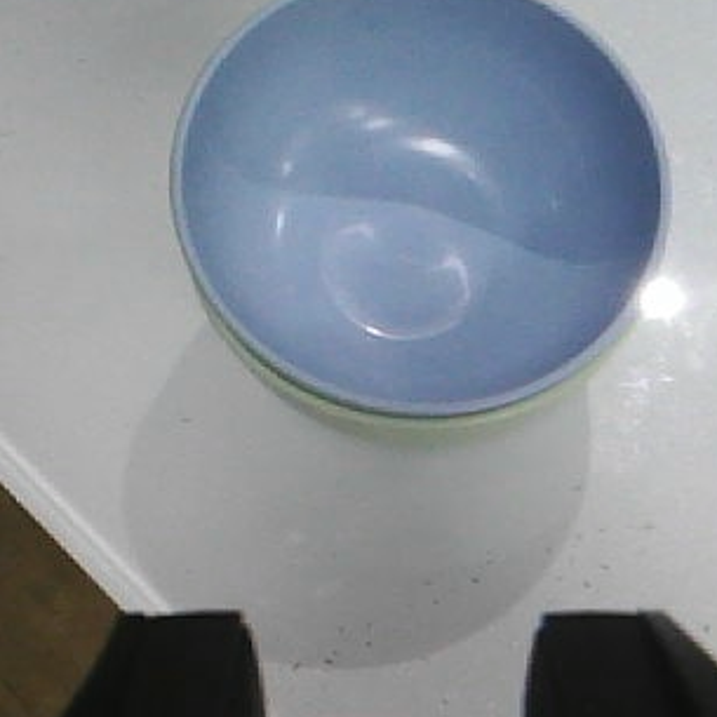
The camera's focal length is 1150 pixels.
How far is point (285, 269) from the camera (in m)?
0.364
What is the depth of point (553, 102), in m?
0.349
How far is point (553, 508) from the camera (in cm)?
35.7
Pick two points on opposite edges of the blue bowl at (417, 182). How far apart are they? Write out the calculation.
Physical size ≈ 13.5 cm
Edge pixels: (192, 97), (636, 285)
Size in the image = √((636 - 192)² + (285 - 97)²) = 482 px
